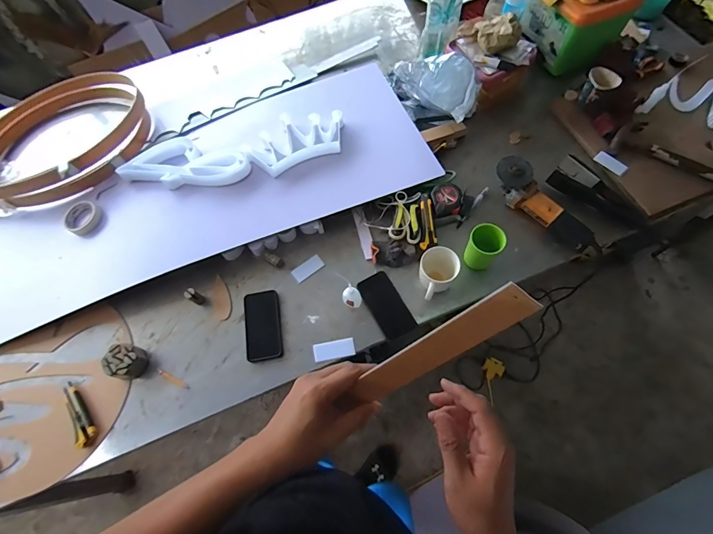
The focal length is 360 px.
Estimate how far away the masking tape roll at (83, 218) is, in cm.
95.8
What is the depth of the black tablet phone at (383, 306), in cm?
86.2
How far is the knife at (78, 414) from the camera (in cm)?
78.7
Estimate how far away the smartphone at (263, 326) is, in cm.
84.9
